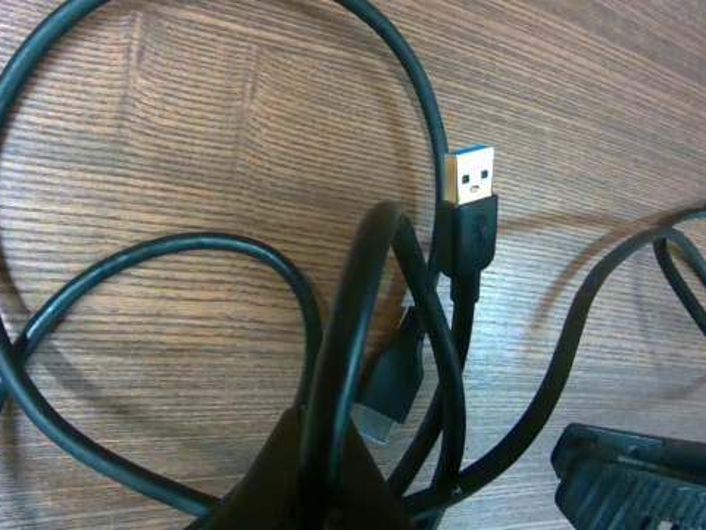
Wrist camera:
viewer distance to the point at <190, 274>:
15.2 cm
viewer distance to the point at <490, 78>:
20.1 cm
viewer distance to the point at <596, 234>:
23.8 cm
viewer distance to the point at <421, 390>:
19.7 cm
